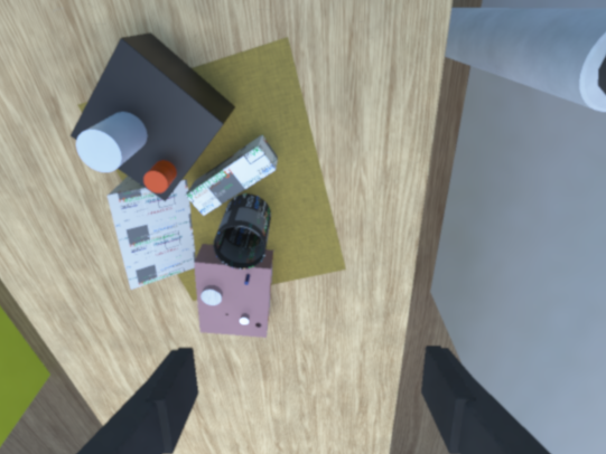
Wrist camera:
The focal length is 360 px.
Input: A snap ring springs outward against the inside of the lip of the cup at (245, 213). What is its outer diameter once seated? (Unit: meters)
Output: 0.06 metres
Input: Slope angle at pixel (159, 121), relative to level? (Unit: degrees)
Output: 0°
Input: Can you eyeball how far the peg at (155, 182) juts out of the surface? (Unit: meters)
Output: 0.03 metres
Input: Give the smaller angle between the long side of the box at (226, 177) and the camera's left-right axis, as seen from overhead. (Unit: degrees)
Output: 33°
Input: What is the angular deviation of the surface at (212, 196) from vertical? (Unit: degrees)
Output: 90°
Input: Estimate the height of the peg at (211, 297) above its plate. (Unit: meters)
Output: 0.01 metres
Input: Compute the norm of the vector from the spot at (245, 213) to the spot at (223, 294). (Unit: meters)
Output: 0.14 metres
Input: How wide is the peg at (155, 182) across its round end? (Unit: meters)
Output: 0.02 metres
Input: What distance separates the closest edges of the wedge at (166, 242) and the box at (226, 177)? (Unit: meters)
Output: 0.01 metres
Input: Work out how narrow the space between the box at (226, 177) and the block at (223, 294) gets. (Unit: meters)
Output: 0.07 metres
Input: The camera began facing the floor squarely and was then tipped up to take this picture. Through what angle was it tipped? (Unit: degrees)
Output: 30°
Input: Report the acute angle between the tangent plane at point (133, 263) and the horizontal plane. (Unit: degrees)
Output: 39°
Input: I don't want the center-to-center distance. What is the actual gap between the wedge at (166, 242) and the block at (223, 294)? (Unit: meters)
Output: 0.01 metres
